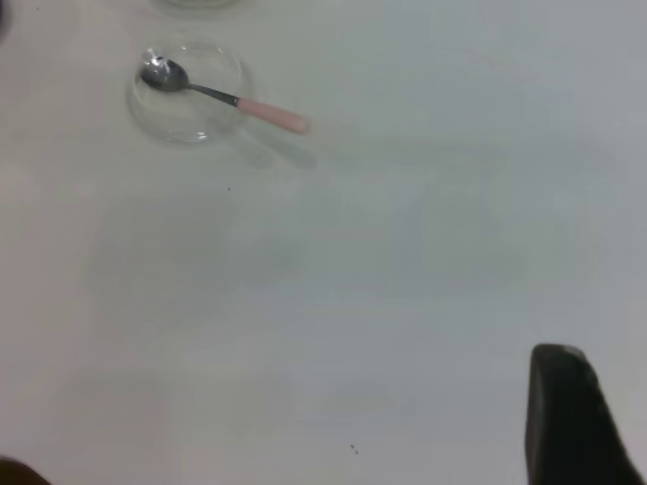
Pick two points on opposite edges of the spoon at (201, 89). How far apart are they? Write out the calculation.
Real span ≈ 13.2 cm
Edge pixels: (142, 67), (307, 129)
Span in pixels = √((307 - 142)² + (129 - 67)²) = 176 px
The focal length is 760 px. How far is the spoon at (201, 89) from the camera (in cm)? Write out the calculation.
Distance = focal length × real span / span in pixels = 760 × 13.2 / 176 = 57.0 cm
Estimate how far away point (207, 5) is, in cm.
59.0
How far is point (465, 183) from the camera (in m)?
0.529
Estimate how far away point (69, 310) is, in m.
0.470
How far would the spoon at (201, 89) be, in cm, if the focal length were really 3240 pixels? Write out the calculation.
Distance = focal length × real span / span in pixels = 3240 × 13.2 / 176 = 243.0 cm
